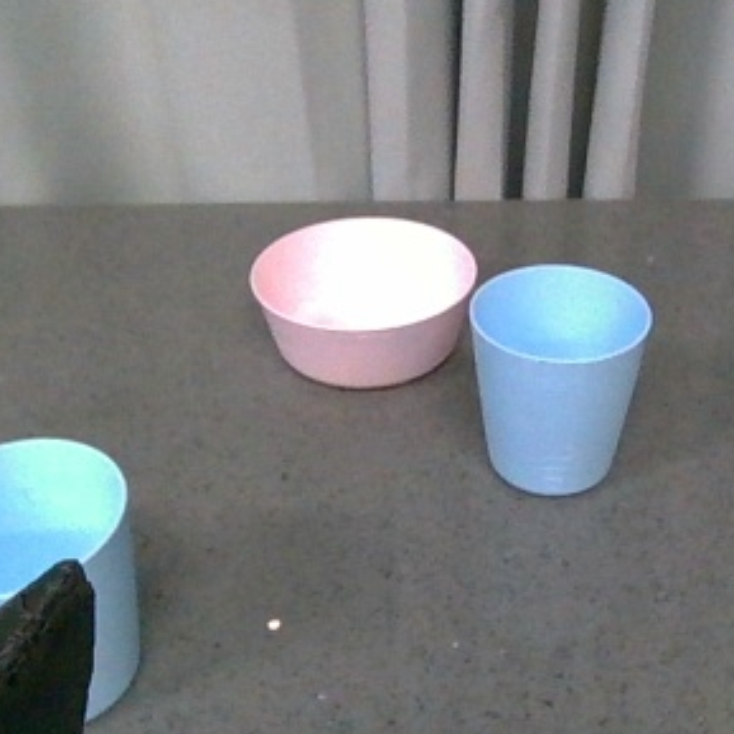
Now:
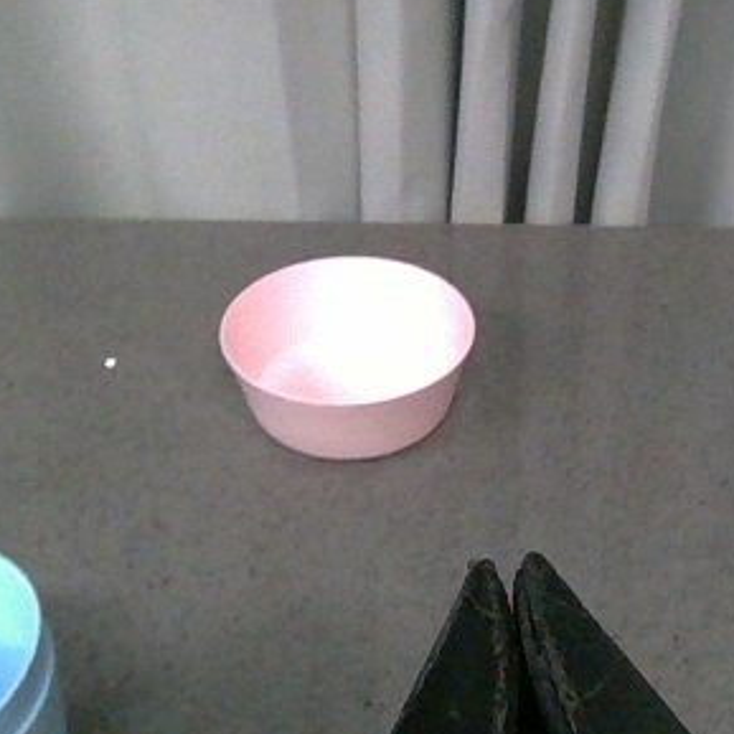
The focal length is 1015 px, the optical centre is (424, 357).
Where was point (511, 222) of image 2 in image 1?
[510, 198]
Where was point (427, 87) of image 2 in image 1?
[431, 74]
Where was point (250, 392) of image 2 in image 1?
[278, 329]
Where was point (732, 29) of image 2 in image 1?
[705, 16]
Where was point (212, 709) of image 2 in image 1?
[252, 580]
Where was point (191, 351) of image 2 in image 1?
[222, 307]
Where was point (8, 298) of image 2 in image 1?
[55, 269]
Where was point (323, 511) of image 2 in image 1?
[345, 429]
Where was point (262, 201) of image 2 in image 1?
[282, 185]
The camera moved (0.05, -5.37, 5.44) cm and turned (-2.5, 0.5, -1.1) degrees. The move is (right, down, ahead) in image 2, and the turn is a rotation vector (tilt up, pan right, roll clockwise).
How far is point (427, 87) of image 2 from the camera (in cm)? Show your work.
In image 1: (431, 74)
Lens distortion: small
With the camera's turn undone = (431, 74) rotated by (2.5, -0.5, 1.1) degrees = (428, 26)
Disparity in y = 26 - 87 = -61 px
Pixels from centre = 26 - 357 = -331 px
Depth = (focal length * move down - pixels from centre * move ahead) / disparity = (1015 * (-5.37) - (-331) * 5.44) / (-61) = (-5450.55 - (-1800.64)) / (-61) = -3649.91 / (-61) = 59.8 cm
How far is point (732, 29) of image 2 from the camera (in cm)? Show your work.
In image 1: (705, 16)
Lens distortion: small
With the camera's turn undone = (705, 16) rotated by (2.5, -0.5, 1.1) degrees = (707, -28)
Disparity in y = -28 - 29 = -57 px
Pixels from centre = -28 - 357 = -385 px
Depth = (focal length * move down - pixels from centre * move ahead) / disparity = (1015 * (-5.37) - (-385) * 5.44) / (-57) = (-5450.55 - (-2094.4)) / (-57) = -3356.15 / (-57) = 58.9 cm
